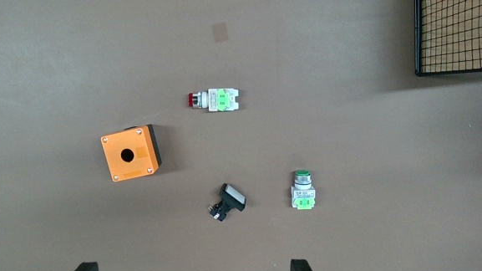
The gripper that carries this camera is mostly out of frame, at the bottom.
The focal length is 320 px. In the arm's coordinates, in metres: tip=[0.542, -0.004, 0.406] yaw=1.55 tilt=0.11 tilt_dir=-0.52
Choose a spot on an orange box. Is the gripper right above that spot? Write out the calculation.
Orange box: at (129, 149)
Spot straight below the gripper: (224, 135)
Gap right in the image: about -0.148 m
Gap up in the image: about -0.009 m
Image right, in the arm's axes = (cos(yaw), sin(yaw)) = (cos(1.55), sin(1.55)) = (0.021, 1.000)
Image up, in the arm's axes = (-sin(yaw), cos(yaw)) = (-1.000, 0.021)
Move = gap right * image right + gap up * image up = -0.148 * (0.021, 1.000) + (-0.009) * (-1.000, 0.021) = (0.006, -0.148) m
Goal = tip + move = (0.542, -0.004) + (0.006, -0.148) = (0.548, -0.152) m
Distance to move = sqrt(0.006^2 + (-0.148)^2) = 0.148 m
Lined up (within 0.02 m)? 0.148 >= 0.02, so no
